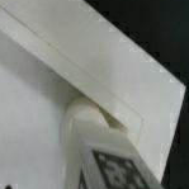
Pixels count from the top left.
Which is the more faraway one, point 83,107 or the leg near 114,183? point 83,107
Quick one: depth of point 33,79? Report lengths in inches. 5.4 inches
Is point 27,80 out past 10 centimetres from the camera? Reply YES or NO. YES
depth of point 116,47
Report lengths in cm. 11.8 centimetres
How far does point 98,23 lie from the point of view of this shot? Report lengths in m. 0.115 metres
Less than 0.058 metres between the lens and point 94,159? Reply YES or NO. NO
